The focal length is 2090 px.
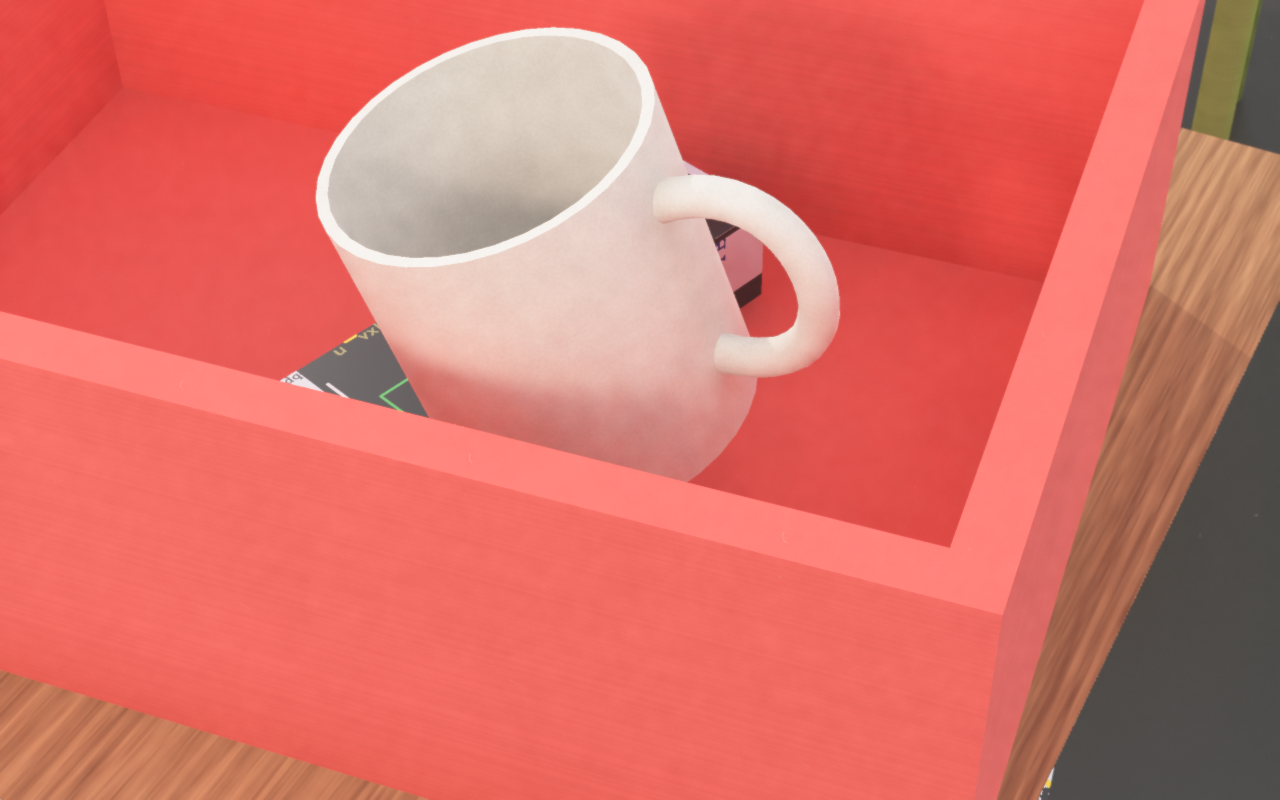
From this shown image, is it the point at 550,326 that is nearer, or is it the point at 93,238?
the point at 550,326

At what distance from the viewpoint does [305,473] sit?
45.4 cm

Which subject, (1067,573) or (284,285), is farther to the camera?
(284,285)

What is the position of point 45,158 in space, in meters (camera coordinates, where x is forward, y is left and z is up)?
(0.714, 0.203, 0.083)

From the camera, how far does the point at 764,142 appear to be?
0.67 meters

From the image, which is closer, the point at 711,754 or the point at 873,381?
the point at 711,754

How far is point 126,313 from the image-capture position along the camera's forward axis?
658 millimetres

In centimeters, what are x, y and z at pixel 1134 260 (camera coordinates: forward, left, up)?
(55.5, -13.1, 3.7)

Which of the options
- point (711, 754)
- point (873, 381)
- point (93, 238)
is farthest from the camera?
point (93, 238)

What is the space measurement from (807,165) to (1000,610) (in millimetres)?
283

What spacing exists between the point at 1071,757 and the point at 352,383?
93.9 cm

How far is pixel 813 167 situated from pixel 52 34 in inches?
10.22

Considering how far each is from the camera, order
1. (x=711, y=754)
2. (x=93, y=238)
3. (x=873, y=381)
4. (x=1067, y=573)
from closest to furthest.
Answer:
(x=711, y=754) → (x=1067, y=573) → (x=873, y=381) → (x=93, y=238)

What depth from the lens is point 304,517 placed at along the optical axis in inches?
18.29

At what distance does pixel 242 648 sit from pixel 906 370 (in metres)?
0.23

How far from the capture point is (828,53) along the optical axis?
2.080ft

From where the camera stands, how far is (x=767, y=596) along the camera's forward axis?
0.43 metres

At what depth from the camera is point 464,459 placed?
0.44 meters

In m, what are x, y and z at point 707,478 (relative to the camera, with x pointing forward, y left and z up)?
(0.600, -0.019, -0.023)

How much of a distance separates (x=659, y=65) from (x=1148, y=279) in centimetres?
16.7

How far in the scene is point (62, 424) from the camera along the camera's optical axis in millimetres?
474

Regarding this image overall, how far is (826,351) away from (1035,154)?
87 mm

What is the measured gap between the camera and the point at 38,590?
523 millimetres
